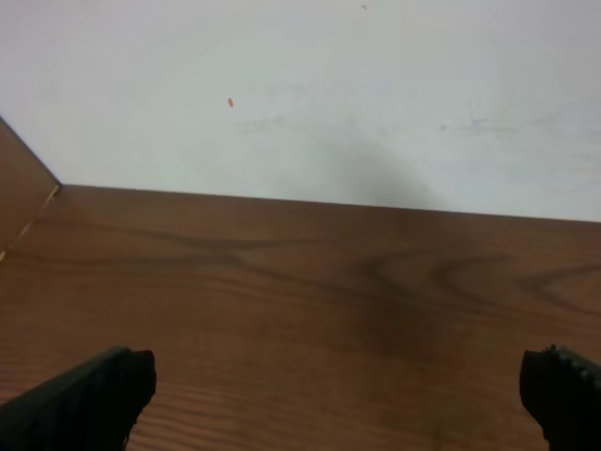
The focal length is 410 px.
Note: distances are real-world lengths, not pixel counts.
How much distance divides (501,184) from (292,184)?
0.903 feet

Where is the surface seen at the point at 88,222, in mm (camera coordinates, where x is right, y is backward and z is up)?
(-317, -643, 5)

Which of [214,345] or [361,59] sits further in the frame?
[214,345]

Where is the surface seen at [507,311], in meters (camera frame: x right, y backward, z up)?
(0.237, -0.443, -0.098)

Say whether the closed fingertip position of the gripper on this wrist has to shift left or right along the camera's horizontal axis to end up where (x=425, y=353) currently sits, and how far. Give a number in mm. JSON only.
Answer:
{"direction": "right", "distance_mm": 128}

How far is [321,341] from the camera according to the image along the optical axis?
0.46 meters

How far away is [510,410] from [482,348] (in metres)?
0.07

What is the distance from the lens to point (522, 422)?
14.74 inches

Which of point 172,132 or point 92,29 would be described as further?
point 172,132

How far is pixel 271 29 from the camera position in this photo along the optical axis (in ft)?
1.32

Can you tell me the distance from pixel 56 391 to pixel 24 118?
652 mm

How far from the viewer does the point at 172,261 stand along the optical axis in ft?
1.87

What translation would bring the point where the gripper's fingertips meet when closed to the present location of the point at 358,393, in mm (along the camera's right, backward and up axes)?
(53, -325, -142)

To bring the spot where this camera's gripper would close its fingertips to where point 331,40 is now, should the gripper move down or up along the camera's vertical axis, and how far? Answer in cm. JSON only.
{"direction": "up", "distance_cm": 21.4}

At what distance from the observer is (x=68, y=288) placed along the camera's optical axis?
571 millimetres

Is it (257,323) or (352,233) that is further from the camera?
(352,233)

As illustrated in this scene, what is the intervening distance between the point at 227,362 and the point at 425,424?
223mm

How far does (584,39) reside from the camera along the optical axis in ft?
1.08

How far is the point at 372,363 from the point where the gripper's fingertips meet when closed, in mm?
367

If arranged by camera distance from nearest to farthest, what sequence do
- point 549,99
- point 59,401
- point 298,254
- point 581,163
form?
1. point 59,401
2. point 549,99
3. point 581,163
4. point 298,254

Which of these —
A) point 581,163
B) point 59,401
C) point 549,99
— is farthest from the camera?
point 581,163

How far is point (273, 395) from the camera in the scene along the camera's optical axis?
0.44 metres

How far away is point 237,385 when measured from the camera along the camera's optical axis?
449mm

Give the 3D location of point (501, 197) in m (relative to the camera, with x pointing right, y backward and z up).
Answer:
(0.258, -0.499, 0.036)

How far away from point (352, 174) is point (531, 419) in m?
0.34

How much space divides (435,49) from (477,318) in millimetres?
291

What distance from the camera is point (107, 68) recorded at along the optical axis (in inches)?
19.33
